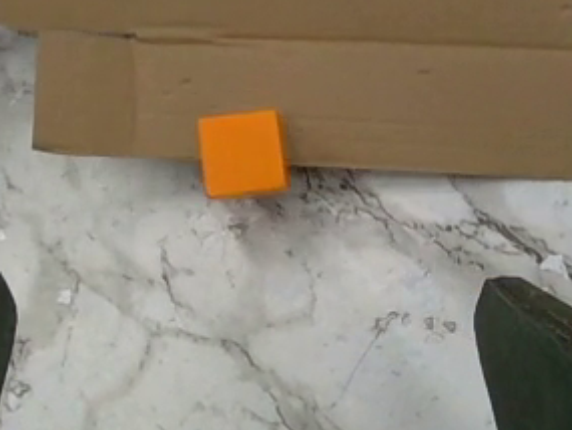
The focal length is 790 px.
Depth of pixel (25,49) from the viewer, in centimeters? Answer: 37.2cm
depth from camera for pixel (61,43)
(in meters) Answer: 0.295m
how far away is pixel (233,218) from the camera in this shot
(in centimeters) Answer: 32.4cm
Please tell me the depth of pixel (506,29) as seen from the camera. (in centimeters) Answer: 29.6cm
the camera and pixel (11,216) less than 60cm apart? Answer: yes
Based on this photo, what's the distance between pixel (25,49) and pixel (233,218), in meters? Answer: 0.138m
